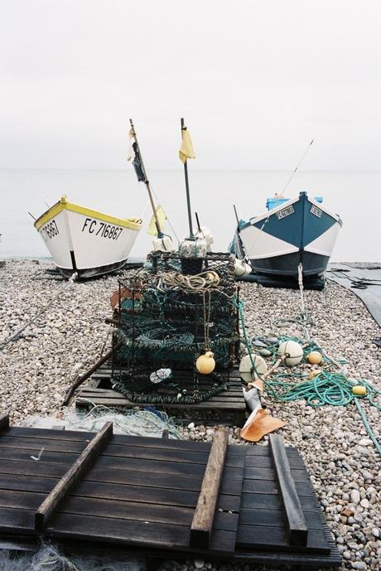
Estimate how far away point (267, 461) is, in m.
3.421
